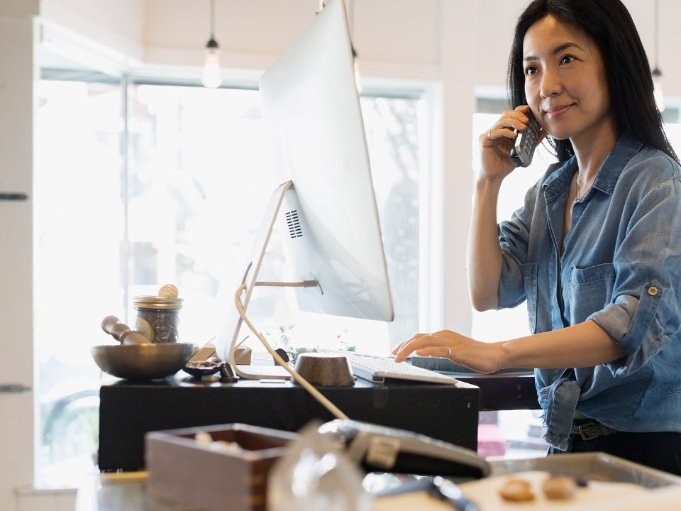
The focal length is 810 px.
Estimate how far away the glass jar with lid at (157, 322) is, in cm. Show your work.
Edge pixels: (132, 304), (182, 304)
Physical size ≈ 8.0 cm
Apparent size = 182 - 132 = 50 px
Depth = focal length · physical size / apparent size = 810 · 8.0 / 50 = 129.6 cm
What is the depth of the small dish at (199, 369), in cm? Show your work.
Edge pixels: (182, 370), (220, 369)
Physical size ≈ 5.5 cm
Apparent size = √((220 - 182)² + (370 - 369)²) = 38 px
Depth = focal length · physical size / apparent size = 810 · 5.5 / 38 = 117.2 cm
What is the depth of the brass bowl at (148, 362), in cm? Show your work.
Edge pixels: (92, 357), (194, 354)
Physical size ≈ 13.5 cm
Apparent size = √((194 - 92)² + (357 - 354)²) = 102 px
Depth = focal length · physical size / apparent size = 810 · 13.5 / 102 = 107.2 cm
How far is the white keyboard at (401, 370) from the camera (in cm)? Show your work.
Edge pixels: (350, 365), (458, 381)
Physical size ≈ 15.4 cm
Apparent size = √((458 - 350)² + (381 - 365)²) = 109 px
Depth = focal length · physical size / apparent size = 810 · 15.4 / 109 = 114.4 cm
